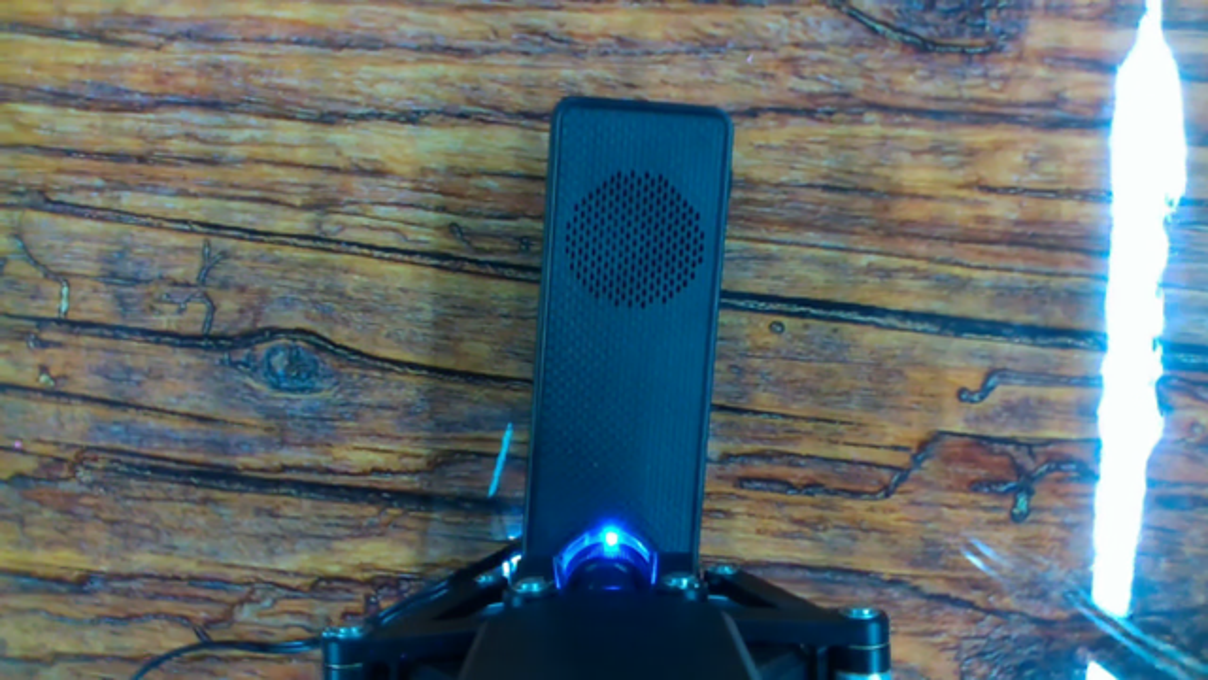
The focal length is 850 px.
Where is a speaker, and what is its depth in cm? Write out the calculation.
Position in the image: (638, 152)
Opposite edges: (615, 526), (643, 102)
Size in pixels = √((643 − 615)² + (526 − 102)²) = 425 px
Real size ≈ 13.8 cm
Depth = focal length × real size ÷ size in pixels = 850 × 13.8 ÷ 425 = 27.6 cm
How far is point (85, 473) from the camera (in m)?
0.339
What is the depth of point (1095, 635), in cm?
34.3
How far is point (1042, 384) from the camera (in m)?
0.335
